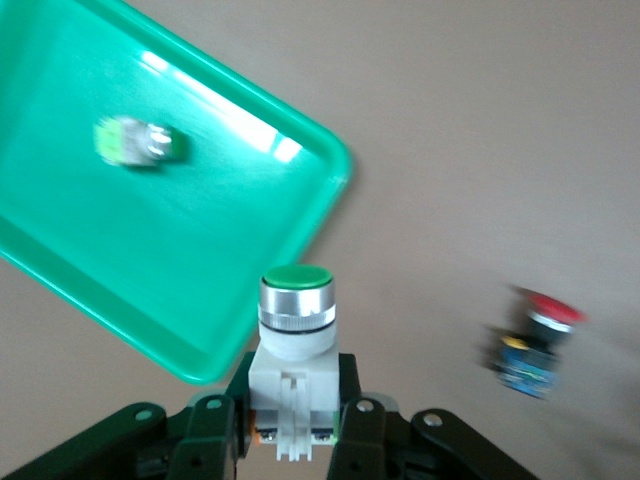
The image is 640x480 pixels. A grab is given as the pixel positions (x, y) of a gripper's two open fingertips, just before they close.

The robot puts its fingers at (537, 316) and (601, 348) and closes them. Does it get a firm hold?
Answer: No

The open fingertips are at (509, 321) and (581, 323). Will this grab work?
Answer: Yes

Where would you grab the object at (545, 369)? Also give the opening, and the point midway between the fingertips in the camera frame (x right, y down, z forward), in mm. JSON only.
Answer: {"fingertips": [[493, 322], [557, 352]], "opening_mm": 59, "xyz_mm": [170, 78, 323]}

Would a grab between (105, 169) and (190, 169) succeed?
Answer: No

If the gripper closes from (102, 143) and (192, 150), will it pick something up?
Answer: Yes

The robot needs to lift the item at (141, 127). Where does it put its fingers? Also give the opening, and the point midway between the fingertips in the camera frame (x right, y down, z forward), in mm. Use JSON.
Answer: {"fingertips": [[145, 109], [148, 177]], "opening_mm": 59, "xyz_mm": [-155, -88, 340]}

